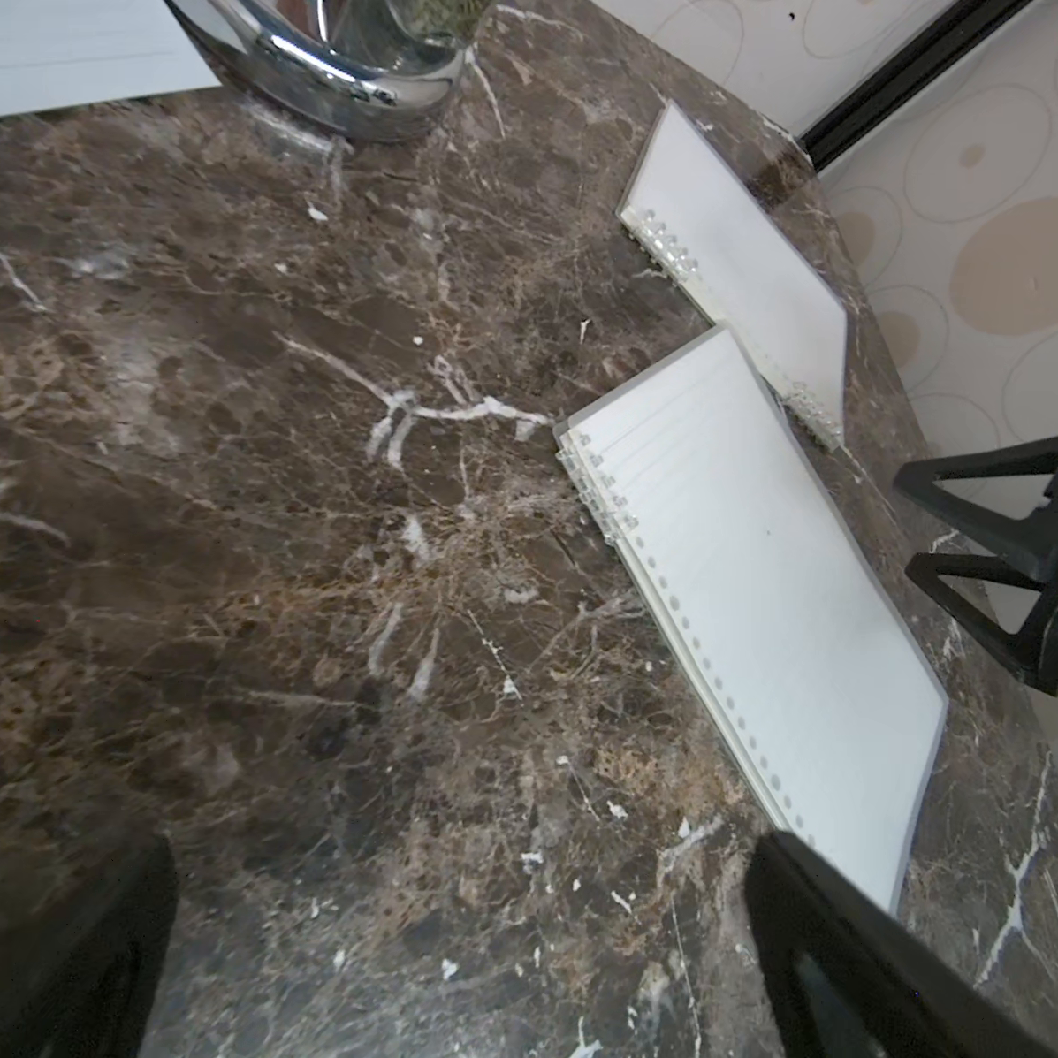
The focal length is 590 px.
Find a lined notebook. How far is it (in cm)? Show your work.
Location: (809, 672)
Endpoints: (637, 376), (909, 844)
Span in the image = sqrt((909 - 637)^2 + (844 - 376)^2) = 541 px
True span ≈ 26.7 cm
Distance from the camera = focal length * true span / span in the image = 590 * 26.7 / 541 = 29.1 cm
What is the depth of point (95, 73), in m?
0.190
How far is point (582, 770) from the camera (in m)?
0.211
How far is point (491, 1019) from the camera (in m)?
0.167
